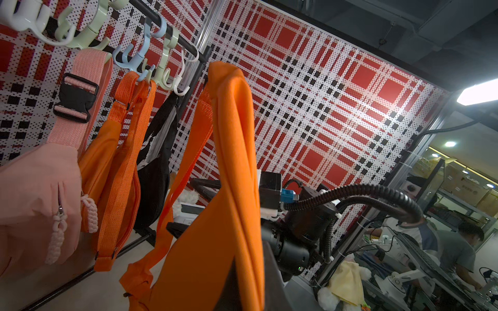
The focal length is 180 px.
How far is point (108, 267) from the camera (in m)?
0.379
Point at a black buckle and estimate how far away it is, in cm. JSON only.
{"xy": [75, 100], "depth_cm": 28.1}
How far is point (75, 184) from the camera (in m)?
0.288
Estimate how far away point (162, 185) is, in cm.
48.9
